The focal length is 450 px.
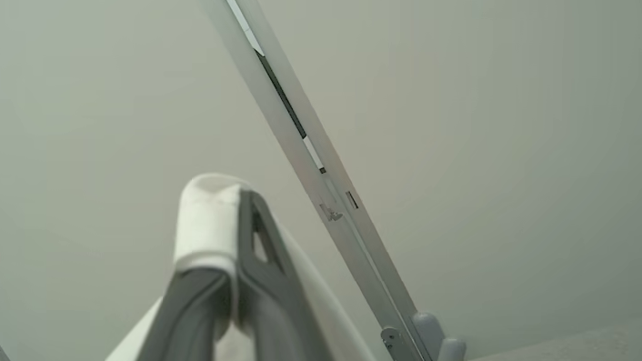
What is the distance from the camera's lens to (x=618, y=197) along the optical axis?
0.73m

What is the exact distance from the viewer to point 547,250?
775mm

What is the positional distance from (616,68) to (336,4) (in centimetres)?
38.4

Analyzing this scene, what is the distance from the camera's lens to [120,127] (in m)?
0.77

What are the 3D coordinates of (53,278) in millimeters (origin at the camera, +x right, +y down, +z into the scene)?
(-594, 224, 904)

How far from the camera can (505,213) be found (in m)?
0.77

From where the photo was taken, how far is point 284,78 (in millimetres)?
736

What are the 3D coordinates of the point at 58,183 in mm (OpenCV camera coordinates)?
(-528, 7, 820)

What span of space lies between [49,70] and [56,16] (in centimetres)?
10.0

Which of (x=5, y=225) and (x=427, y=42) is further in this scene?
(x=5, y=225)

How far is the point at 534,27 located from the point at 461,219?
29.8 centimetres

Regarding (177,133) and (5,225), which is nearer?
(177,133)

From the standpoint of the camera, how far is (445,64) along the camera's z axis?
2.310 feet

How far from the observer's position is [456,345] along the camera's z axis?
0.85m

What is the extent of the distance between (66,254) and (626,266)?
3.265 ft

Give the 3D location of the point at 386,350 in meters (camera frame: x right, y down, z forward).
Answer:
(0.116, 0.313, 0.873)

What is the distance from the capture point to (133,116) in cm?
76.2

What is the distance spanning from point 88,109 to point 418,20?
1.908ft

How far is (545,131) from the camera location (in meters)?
0.72

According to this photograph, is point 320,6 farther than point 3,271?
No

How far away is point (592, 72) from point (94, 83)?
773 millimetres
